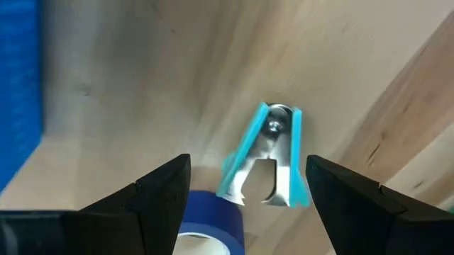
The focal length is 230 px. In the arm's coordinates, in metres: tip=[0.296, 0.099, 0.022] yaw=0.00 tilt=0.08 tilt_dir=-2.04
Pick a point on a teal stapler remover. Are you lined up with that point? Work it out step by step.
Teal stapler remover: pixel (281, 145)
Where the gripper would land: (248, 152)
Offset right in the picture ≈ 0.017 m
Offset up in the picture ≈ 0.005 m
Picture right, in the arm's axes = (cos(yaw), sin(yaw)) = (cos(0.00), sin(0.00)) = (1.000, 0.000)
Picture up, in the arm's axes = (-sin(yaw), cos(yaw)) = (0.000, 1.000)
Move = offset right × picture right + offset up × picture up = 0.017 × (1.000, 0.000) + 0.005 × (0.000, 1.000) = (0.017, 0.005) m
Goal = tip + move = (0.296, 0.099) + (0.017, 0.005) = (0.313, 0.104) m
Distance to move = √(0.017² + 0.005²) = 0.018 m
Lined up (within 0.02 m)? 0.018 < 0.02, so yes
